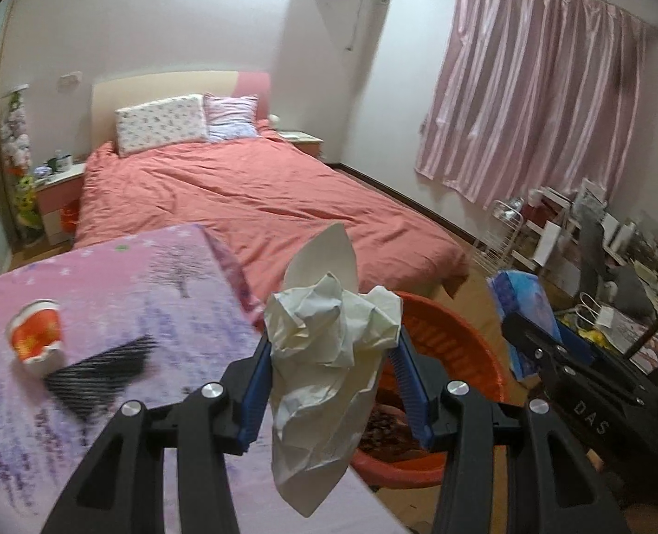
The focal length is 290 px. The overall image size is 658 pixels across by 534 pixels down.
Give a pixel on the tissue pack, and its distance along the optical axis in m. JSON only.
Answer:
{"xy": [523, 303], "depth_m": 0.148}

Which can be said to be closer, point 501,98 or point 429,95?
point 501,98

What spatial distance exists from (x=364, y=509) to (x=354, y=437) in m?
0.147

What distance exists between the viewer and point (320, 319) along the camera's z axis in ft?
0.319

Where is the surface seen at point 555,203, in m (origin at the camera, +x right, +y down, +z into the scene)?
(1.450, -0.409, 1.368)

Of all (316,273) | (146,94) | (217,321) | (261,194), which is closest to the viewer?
(316,273)

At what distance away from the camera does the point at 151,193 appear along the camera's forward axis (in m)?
1.053

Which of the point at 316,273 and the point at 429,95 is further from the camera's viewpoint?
the point at 429,95

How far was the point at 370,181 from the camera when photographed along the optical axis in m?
2.953

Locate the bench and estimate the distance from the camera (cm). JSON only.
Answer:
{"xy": [119, 289], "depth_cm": 30.1}

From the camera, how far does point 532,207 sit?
1.440 meters

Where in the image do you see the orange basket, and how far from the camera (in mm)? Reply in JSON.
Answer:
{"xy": [459, 336], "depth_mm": 383}

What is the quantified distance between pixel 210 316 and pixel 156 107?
1928 millimetres

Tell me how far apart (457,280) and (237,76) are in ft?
7.032

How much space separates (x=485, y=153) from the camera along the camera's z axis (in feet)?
6.144

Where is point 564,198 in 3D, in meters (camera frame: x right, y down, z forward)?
(1.535, -0.454, 1.349)

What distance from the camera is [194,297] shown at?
1.066 ft

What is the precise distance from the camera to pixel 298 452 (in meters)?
0.094

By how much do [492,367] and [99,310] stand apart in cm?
51.7

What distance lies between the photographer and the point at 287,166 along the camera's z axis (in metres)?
1.559
